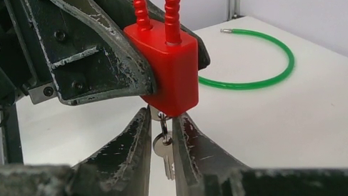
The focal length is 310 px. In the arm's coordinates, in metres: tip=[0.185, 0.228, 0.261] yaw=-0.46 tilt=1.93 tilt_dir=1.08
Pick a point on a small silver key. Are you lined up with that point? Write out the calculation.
Small silver key: at (166, 151)
Going straight down, the gripper lands at: (160, 113)
Gap right in the image ≈ 0.001 m
Gap up in the image ≈ -0.012 m
Image right, in the arm's axes = (cos(yaw), sin(yaw)) = (cos(-0.46), sin(-0.46)) = (0.896, -0.444)
Image up, in the arm's axes = (-sin(yaw), cos(yaw)) = (0.444, 0.896)
Move = gap right × image right + gap up × image up = 0.001 × (0.896, -0.444) + (-0.012) × (0.444, 0.896) = (-0.004, -0.011) m
Target = tip + move = (0.185, 0.228) + (-0.004, -0.011) = (0.181, 0.217) m
Length of the move = √((-0.004)² + (-0.011)²) = 0.012 m
Lined up (within 0.02 m)? 0.012 < 0.02, so yes
